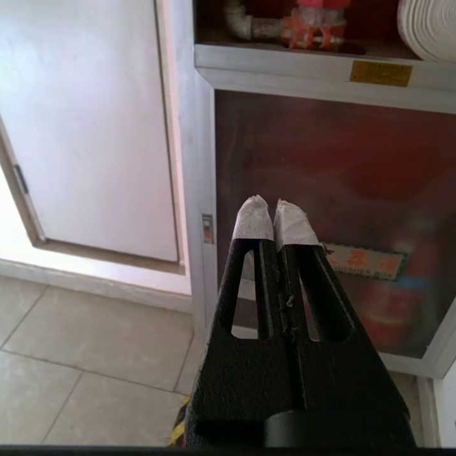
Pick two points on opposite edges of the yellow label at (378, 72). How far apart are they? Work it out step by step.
Real size: about 9.2 cm
Edges: (351, 70), (410, 76)
Size in the image = sqrt((410 - 351)^2 + (76 - 70)^2) = 59 px
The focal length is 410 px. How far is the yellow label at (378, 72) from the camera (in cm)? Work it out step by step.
Distance from the camera = focal length * real size / size in the image = 410 * 9.2 / 59 = 63.9 cm
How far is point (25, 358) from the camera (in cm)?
131.1
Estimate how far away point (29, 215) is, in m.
1.38
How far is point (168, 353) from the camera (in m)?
1.33
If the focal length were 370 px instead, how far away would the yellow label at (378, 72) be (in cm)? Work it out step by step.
Distance from the camera = focal length * real size / size in the image = 370 * 9.2 / 59 = 57.7 cm
